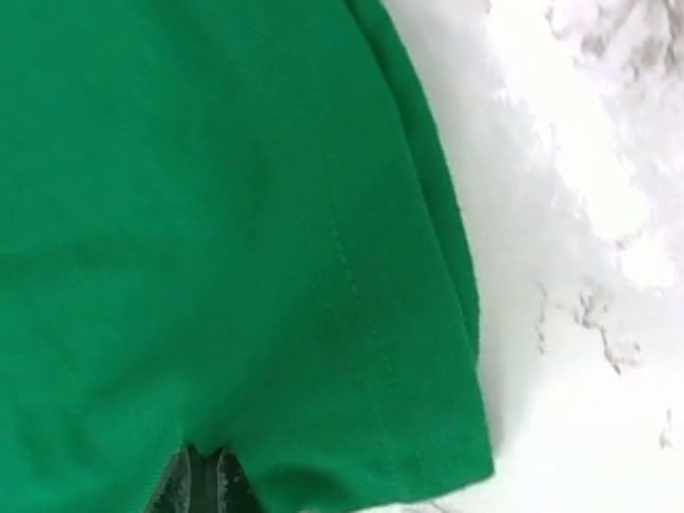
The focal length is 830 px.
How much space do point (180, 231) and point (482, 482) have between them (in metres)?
0.083

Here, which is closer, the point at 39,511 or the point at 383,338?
the point at 383,338

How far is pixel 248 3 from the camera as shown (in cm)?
14.4

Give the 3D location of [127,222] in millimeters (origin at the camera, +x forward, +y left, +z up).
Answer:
(161, 42, 7)

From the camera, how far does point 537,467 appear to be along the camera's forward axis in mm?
176

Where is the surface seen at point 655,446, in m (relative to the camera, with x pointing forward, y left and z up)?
(0.172, -0.062, -0.038)

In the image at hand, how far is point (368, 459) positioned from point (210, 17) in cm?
9.2

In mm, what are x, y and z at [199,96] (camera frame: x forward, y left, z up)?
(151, 26, 29)

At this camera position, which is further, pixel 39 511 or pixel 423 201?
pixel 39 511

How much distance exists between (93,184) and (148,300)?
1.02 inches

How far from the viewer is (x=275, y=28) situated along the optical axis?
0.145 m

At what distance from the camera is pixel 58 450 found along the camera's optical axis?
180mm

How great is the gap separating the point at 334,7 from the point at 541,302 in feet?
0.217

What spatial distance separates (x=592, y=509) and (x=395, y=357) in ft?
0.183

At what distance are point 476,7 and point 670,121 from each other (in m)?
0.038

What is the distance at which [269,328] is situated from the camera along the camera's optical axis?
0.164 meters

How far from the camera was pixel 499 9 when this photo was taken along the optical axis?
145 millimetres

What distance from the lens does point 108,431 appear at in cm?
17.8

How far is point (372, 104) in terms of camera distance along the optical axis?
5.85 inches

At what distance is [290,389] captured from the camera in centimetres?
16.8
